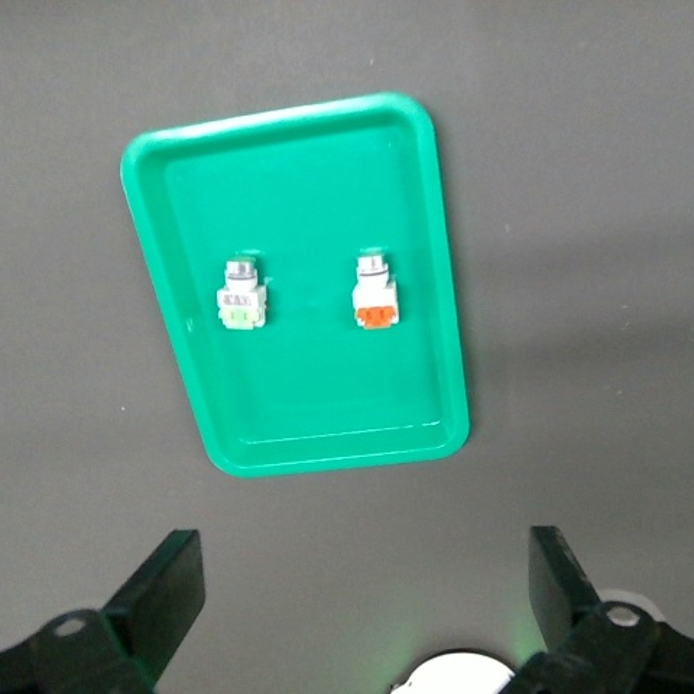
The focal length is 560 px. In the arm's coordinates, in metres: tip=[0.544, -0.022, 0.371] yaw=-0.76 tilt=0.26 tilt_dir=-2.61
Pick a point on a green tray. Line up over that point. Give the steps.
Green tray: at (301, 188)
Spot straight below the gripper: (419, 287)
Error right in the image ≈ -0.101 m
Error up in the image ≈ 0.090 m
Image right, in the arm's axes = (cos(yaw), sin(yaw)) = (cos(-0.76), sin(-0.76)) = (0.725, -0.689)
Image up, in the arm's axes = (-sin(yaw), cos(yaw)) = (0.689, 0.725)
Move = error right × image right + error up × image up = -0.101 × (0.725, -0.689) + 0.090 × (0.689, 0.725) = (-0.011, 0.135) m
New position = tip + move = (0.544, -0.022) + (-0.011, 0.135) = (0.533, 0.113) m
Length of the move = √((-0.011)² + 0.135²) = 0.135 m
Lined up already (within 0.02 m)? 0.135 ≥ 0.02, so no
